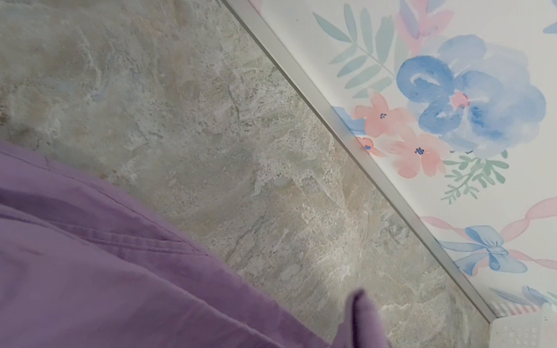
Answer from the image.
The spot at pixel <493, 255> has a depth from the camera of 55 centimetres.
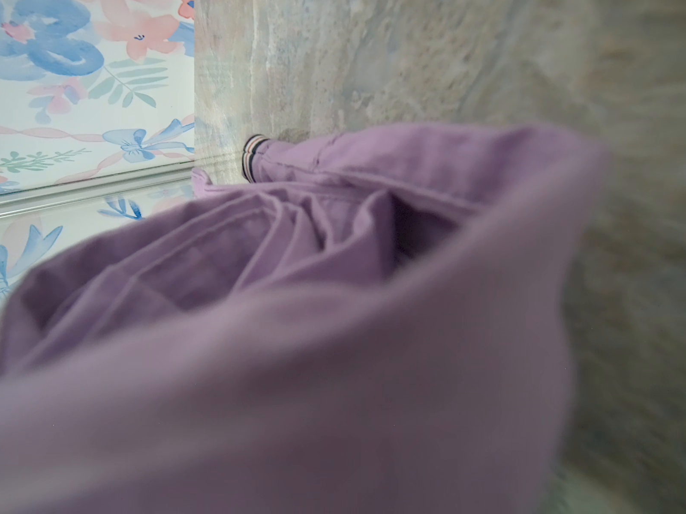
The striped waistband @ <250, 158> has a depth from the camera of 15 centimetres.
